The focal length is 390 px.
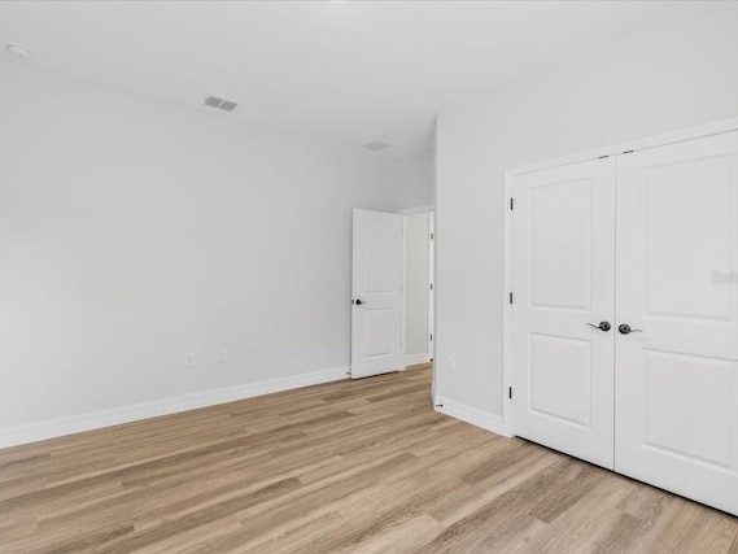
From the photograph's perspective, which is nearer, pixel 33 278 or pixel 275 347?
pixel 33 278

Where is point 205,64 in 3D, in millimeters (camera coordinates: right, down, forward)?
(-1255, -1631, 2993)

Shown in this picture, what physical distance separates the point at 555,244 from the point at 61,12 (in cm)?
362

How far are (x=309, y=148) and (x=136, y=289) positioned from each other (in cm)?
241

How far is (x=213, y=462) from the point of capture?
2701mm

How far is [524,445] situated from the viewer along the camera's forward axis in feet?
9.89

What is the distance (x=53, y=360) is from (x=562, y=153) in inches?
167

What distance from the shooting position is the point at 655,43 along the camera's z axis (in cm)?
245

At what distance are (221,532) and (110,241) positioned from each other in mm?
2590

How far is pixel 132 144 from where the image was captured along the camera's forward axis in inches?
137

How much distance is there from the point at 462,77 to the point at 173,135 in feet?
8.72

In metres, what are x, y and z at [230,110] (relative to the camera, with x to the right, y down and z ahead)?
(-1.37, -1.64, 3.85)

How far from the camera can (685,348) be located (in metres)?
2.33

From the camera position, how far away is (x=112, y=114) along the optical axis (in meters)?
3.35

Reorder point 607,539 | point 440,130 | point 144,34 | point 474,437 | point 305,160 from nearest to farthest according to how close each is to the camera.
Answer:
point 607,539, point 144,34, point 474,437, point 440,130, point 305,160

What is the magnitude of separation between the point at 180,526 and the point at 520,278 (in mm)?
2756

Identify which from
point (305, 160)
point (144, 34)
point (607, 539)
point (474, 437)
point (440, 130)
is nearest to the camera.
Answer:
point (607, 539)

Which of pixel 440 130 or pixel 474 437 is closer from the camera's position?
pixel 474 437

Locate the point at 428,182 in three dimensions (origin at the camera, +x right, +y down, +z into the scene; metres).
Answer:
(0.75, -1.19, 4.97)

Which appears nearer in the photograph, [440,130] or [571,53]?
[571,53]

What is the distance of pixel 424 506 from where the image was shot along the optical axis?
220 centimetres

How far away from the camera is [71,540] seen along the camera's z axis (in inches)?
74.0

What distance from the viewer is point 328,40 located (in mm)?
2697
